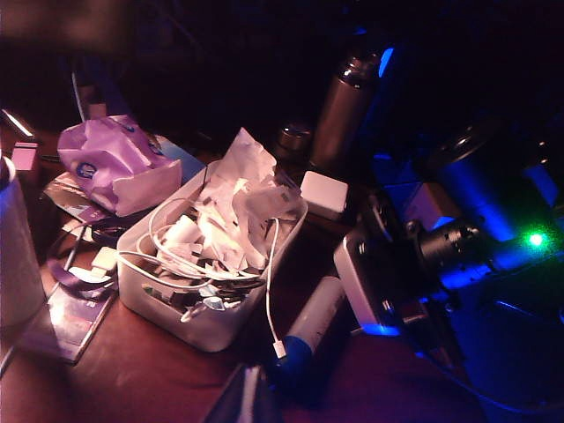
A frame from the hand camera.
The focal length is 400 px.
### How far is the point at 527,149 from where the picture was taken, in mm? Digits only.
282

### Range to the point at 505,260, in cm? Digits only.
31.0

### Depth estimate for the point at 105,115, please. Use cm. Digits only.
62.6

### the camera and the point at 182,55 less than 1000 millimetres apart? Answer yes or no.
Yes

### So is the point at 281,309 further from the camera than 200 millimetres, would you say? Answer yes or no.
Yes

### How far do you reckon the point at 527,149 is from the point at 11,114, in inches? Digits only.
26.5

